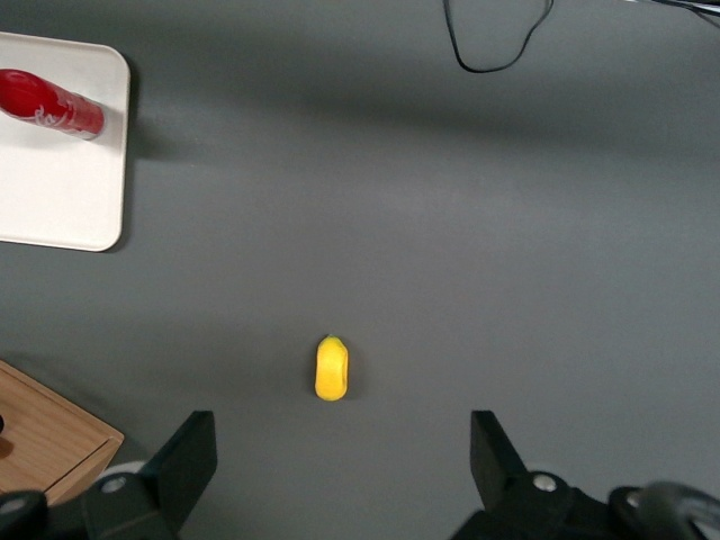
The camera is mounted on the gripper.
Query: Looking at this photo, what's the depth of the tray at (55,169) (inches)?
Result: 22.7 in
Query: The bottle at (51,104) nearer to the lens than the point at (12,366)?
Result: yes
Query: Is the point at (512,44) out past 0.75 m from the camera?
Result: no
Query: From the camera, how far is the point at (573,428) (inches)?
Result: 24.9 in
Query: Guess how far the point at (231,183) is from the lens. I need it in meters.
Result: 0.584 m
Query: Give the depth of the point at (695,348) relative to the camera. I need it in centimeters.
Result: 62.6 cm
